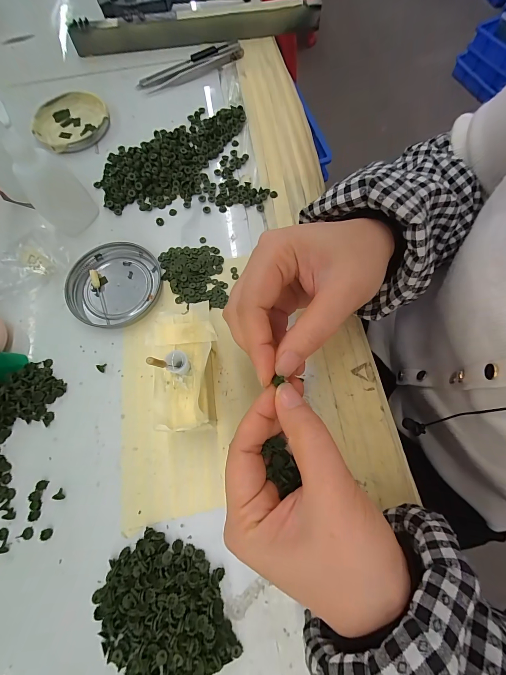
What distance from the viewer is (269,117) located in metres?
0.31

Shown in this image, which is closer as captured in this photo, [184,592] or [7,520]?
[184,592]

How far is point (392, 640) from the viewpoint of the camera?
0.11 metres

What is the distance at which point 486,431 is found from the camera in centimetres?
20.1

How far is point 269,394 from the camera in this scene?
0.16m

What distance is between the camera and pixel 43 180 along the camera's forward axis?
232mm

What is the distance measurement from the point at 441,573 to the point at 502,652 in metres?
0.03

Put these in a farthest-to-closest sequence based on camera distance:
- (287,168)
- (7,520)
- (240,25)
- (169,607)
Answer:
(240,25), (287,168), (7,520), (169,607)

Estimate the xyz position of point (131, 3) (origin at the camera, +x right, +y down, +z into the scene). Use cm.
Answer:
(-14.7, -40.6, 35.6)

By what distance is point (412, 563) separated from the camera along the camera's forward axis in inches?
5.60

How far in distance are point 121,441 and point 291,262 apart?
6.93 inches

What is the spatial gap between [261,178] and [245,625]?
34.9 centimetres

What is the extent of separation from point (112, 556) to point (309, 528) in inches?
5.66

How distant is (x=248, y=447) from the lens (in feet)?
0.50

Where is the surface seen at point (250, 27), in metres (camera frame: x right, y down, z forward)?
(-0.003, -0.373, 0.353)

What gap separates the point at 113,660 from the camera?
0.17 meters

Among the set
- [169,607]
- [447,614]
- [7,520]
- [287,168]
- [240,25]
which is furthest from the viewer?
[240,25]

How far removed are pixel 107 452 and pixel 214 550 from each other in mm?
101

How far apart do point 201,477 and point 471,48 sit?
206.7cm

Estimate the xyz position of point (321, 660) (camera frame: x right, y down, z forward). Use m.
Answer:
(0.030, 0.141, 0.128)

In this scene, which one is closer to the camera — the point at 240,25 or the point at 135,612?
the point at 135,612

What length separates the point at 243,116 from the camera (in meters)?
0.31
